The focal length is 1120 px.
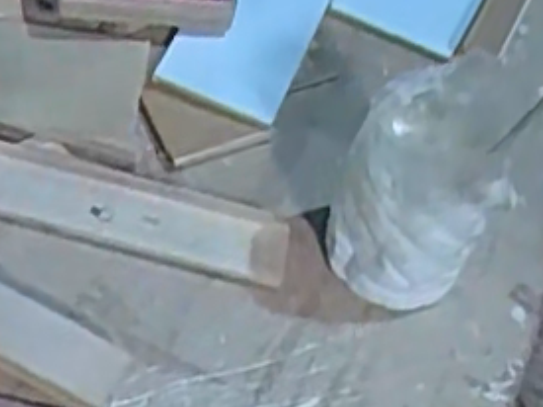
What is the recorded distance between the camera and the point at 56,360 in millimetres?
452

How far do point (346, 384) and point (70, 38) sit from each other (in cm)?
22.3

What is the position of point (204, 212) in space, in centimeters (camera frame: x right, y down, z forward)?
(-3.1, 0.4, 52.0)

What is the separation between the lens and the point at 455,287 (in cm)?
52.0

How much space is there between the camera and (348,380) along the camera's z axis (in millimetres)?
487

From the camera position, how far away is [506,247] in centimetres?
54.2

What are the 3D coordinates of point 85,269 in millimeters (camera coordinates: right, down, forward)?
(-82, 29, 493)

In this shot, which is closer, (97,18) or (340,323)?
(340,323)

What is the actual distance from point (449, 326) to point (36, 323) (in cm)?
18.3

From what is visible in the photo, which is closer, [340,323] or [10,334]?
[10,334]

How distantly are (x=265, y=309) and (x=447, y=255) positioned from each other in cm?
8.3

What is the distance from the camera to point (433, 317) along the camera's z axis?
511 millimetres

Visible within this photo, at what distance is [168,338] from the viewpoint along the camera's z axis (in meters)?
0.484

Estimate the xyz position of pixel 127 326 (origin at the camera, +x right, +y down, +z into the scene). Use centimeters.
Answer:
(-6.2, 5.3, 48.5)

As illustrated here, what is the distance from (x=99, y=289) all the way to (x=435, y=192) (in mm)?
151

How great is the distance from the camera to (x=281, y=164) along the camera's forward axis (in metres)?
0.545

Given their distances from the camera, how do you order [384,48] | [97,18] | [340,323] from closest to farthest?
[340,323]
[97,18]
[384,48]

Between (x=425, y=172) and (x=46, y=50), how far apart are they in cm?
21.2

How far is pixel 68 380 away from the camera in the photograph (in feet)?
1.485

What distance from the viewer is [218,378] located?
47.7 centimetres

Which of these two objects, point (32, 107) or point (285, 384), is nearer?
point (285, 384)

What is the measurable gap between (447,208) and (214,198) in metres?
0.119

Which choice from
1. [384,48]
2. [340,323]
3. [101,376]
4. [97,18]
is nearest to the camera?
[101,376]
